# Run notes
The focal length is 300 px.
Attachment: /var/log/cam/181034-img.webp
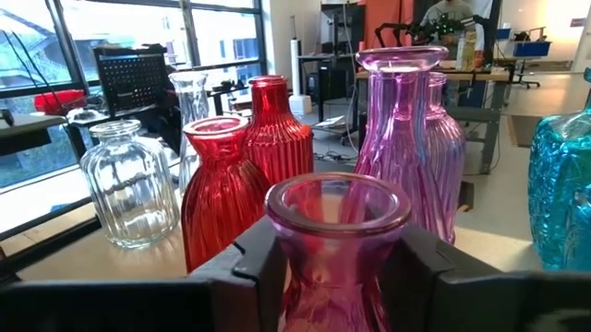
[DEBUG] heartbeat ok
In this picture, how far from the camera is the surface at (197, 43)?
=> 4037mm.
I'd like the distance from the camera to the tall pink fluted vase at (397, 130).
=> 124mm.
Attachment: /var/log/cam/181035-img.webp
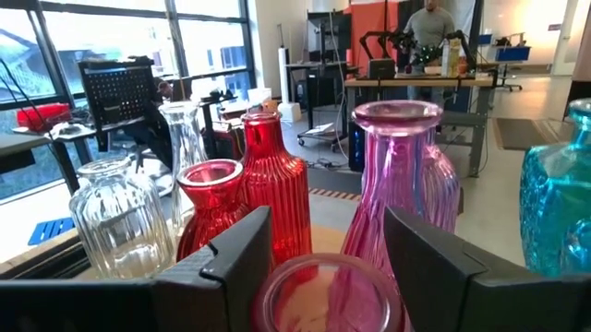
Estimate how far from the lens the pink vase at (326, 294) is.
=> 85mm.
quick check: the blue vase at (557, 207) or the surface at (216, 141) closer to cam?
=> The blue vase at (557, 207).
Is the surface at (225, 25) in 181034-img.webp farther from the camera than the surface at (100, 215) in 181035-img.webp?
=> Yes.
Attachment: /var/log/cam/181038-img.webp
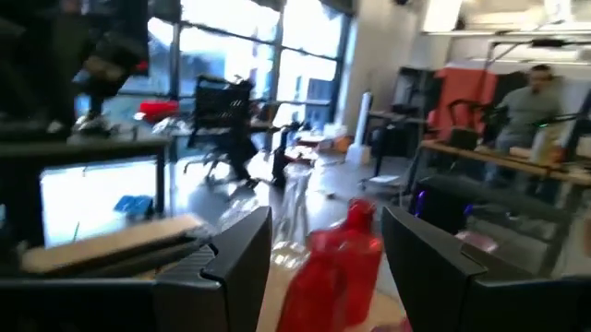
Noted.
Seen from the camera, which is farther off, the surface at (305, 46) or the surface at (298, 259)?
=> The surface at (305, 46).
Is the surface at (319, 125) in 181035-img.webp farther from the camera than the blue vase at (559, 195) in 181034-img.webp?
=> Yes.
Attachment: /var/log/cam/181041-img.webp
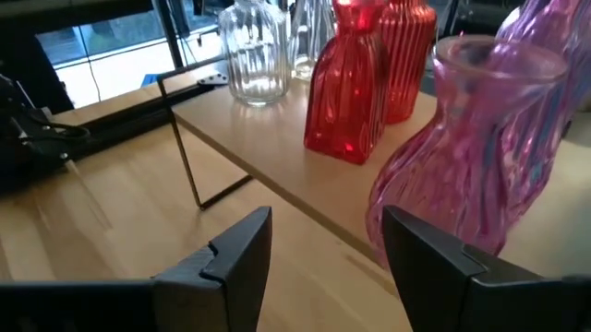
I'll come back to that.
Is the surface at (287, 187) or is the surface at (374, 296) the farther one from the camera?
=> The surface at (374, 296).
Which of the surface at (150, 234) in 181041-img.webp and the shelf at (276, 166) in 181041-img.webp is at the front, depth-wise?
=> The shelf at (276, 166) in 181041-img.webp.
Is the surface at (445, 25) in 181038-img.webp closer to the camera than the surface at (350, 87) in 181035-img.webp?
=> No.
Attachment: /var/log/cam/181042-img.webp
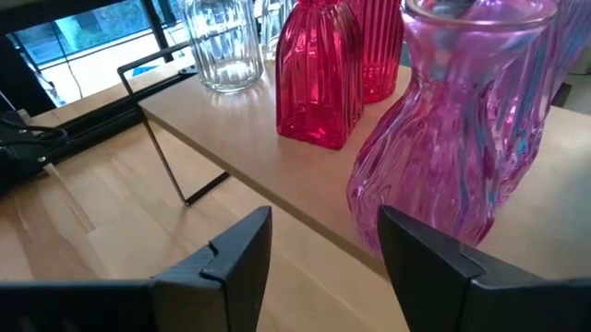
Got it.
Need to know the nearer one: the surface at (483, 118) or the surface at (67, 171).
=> The surface at (483, 118).
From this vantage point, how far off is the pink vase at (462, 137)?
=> 109mm.
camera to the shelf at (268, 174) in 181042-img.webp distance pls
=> 196mm.
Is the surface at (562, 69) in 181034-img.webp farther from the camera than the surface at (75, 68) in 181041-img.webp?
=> Yes.
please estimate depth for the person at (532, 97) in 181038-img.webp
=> 2751mm.
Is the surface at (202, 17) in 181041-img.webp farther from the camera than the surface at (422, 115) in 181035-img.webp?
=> Yes.
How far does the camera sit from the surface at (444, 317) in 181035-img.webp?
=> 69mm.
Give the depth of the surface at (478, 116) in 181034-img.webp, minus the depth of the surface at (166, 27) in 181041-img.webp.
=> 442mm.
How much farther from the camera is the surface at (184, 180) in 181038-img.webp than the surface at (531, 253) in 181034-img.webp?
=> 3066mm.
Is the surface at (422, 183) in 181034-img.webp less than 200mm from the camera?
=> Yes.
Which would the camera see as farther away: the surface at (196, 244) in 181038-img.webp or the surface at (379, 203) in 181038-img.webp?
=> The surface at (379, 203) in 181038-img.webp.
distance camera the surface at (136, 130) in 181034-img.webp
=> 238mm.
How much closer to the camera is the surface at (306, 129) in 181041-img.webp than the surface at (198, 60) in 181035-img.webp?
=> 3978mm.
